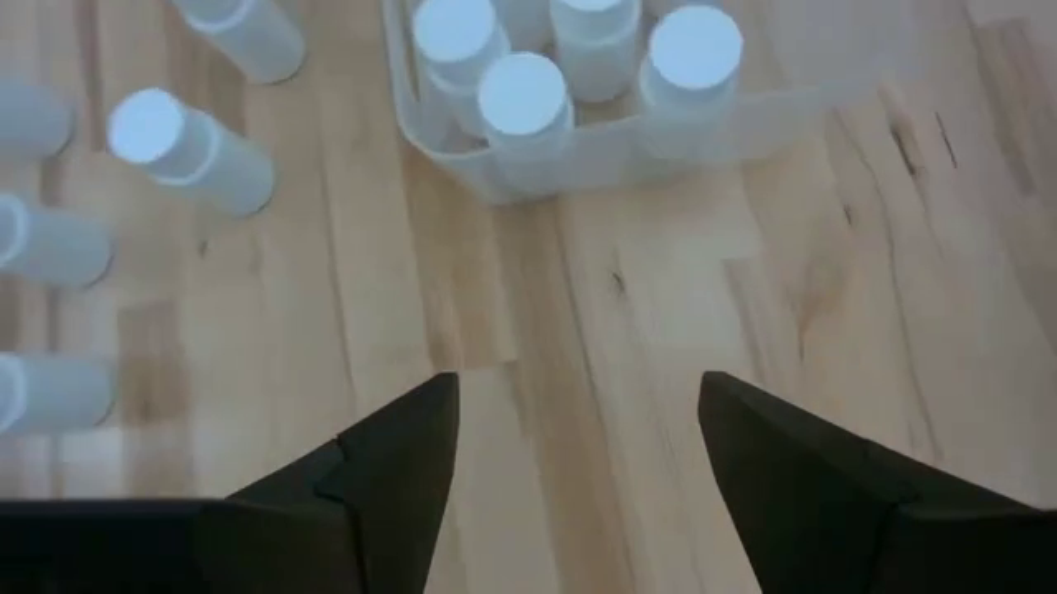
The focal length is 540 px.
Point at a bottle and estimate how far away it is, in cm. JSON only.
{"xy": [167, 137], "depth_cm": 23.5}
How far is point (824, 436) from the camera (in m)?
0.075
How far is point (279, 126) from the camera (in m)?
0.308
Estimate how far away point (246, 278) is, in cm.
29.7
